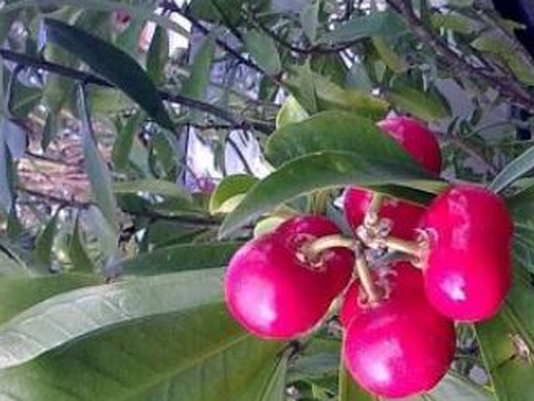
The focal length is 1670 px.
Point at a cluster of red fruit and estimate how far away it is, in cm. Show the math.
Position in the image: (383, 275)
Edge pixels: (232, 311), (508, 242)
Size in pixels = sqrt((508 - 232)**2 + (311 - 242)**2) = 284 px
Actual size ~ 4.9 cm
Depth = focal length * actual size / size in pixels = 1670 * 4.9 / 284 = 28.8 cm
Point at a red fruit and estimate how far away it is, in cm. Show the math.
Position in the image: (467, 253)
Edge pixels: (467, 186), (467, 321)
Size in pixels = 321 - 186 = 135 px
Actual size ~ 2.3 cm
Depth = focal length * actual size / size in pixels = 1670 * 2.3 / 135 = 28.5 cm
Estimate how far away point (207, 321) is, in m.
0.30
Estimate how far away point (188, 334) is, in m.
0.29
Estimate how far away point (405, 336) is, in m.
0.28
